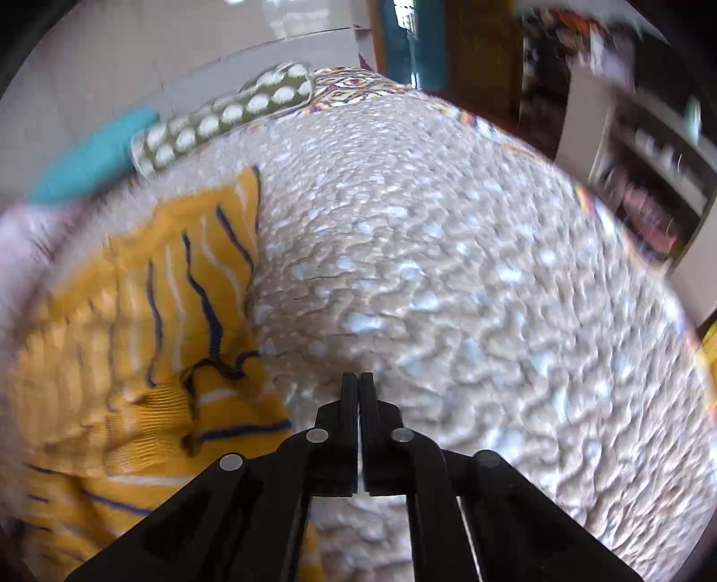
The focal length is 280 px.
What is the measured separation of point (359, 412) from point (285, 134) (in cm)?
39.9

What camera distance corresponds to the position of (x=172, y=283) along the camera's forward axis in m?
0.173

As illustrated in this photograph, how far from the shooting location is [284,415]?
12.1 centimetres

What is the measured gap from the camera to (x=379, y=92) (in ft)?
1.462

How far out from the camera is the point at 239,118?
411mm

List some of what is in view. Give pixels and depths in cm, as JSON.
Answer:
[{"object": "sweater", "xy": [135, 340], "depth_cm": 14.3}]

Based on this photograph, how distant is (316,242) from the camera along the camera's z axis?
18.9cm

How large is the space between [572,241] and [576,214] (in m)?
0.046

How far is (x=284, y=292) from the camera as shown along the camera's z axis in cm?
16.8

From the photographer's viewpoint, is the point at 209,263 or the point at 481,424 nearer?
the point at 481,424

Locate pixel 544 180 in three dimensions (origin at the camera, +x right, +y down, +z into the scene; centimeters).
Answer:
(18.4, -12.4, 19.6)

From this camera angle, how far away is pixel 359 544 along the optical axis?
85 millimetres

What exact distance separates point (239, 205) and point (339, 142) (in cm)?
15.5

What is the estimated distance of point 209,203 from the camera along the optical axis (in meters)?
0.225

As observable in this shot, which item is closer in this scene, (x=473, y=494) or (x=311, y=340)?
(x=473, y=494)

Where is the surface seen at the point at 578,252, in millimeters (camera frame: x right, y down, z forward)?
(163, -41, 147)

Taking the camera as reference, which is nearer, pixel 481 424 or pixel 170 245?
pixel 481 424

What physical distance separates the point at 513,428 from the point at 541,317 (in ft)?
0.212
